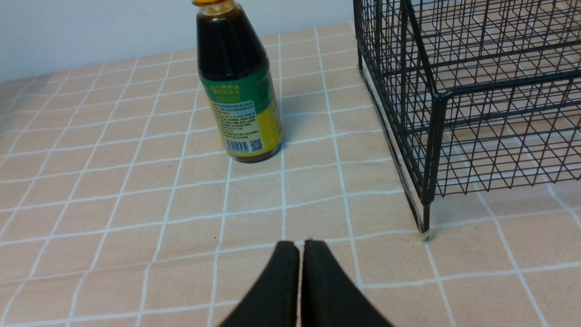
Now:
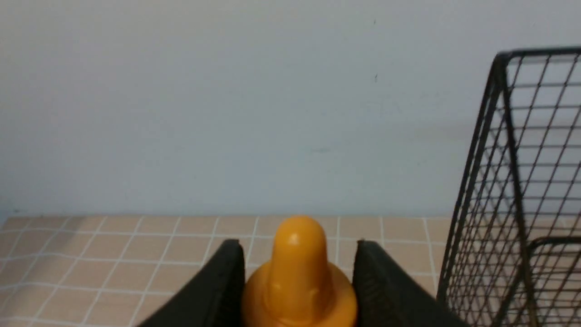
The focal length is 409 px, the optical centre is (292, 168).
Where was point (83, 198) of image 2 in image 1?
[46, 48]
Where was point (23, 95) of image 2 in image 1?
out of view
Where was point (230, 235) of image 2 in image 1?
[185, 59]
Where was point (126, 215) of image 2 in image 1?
[89, 64]
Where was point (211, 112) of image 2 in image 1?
out of view
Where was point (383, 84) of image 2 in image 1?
out of view
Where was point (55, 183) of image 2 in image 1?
[18, 36]
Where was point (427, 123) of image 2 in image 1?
out of view
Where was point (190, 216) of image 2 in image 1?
[148, 54]
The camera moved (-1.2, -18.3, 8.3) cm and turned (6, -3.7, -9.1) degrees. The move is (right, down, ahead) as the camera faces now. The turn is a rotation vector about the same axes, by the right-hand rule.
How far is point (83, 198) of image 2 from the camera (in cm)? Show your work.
In image 1: (46, 48)
Lens distortion: small
With the camera's turn undone = (46, 48) rotated by (-6, 3.7, 9.1) degrees = (104, 64)
Disparity in y = 64 − 198 = -134 px
Pixels from centre = 64 − 168 = -104 px
Depth = (focal length × move down − pixels from centre × move ahead) ÷ disparity = (409 × (-18.3) − (-104) × 8.3) ÷ (-134) = (-7484.7 − (-863.2)) ÷ (-134) = -6621.5 ÷ (-134) = 49.4 cm
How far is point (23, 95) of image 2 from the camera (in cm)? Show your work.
In image 1: out of view, so can't triangulate
Estimated depth ≈ 41.4 cm
